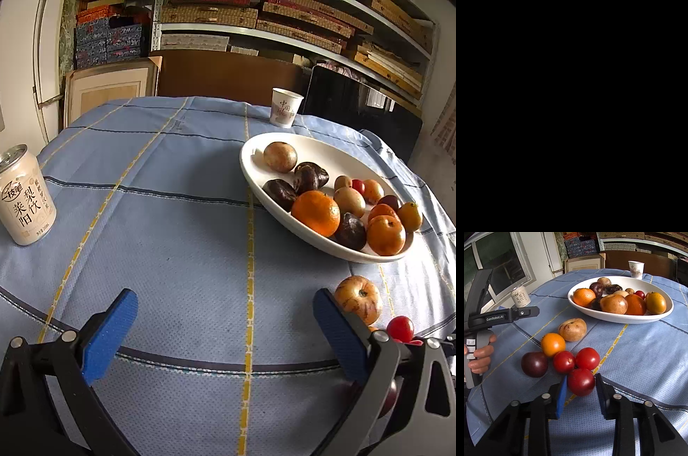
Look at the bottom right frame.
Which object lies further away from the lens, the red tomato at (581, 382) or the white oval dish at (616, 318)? the white oval dish
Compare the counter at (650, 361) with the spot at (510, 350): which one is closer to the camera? the counter at (650, 361)
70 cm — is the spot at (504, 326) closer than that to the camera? yes
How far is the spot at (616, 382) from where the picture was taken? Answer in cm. about 11.9 cm
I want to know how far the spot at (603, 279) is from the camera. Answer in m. about 0.258 m
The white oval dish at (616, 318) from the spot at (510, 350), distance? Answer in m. about 0.226 m
